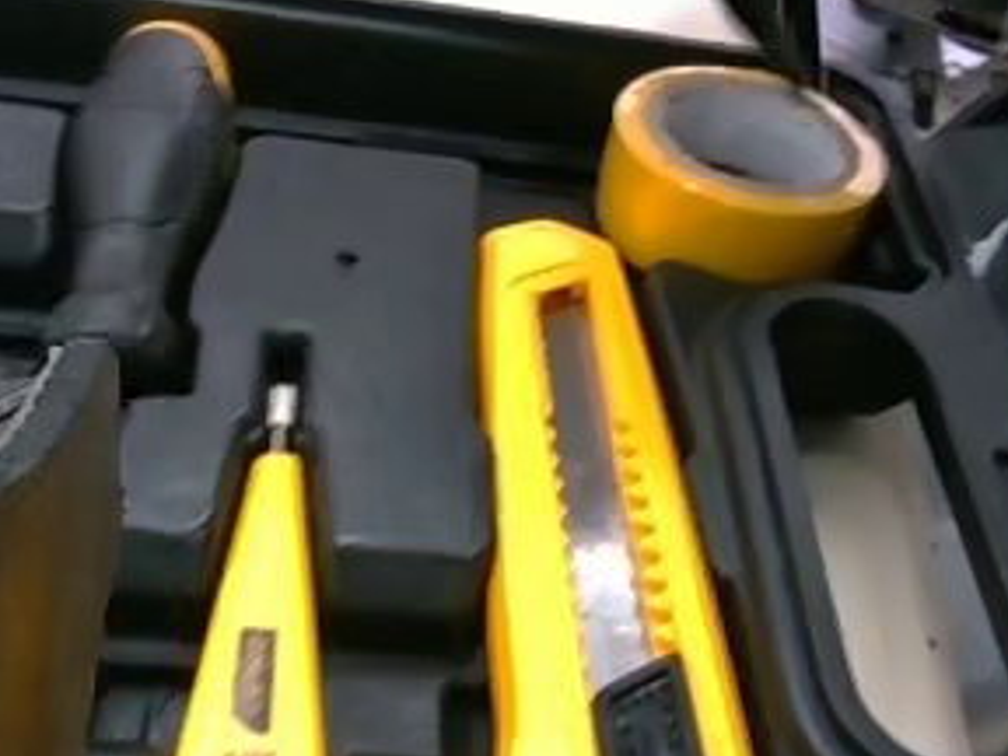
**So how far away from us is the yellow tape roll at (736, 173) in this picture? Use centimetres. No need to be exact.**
Roughly 23 cm

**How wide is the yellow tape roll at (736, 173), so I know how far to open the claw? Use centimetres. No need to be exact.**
Roughly 4 cm

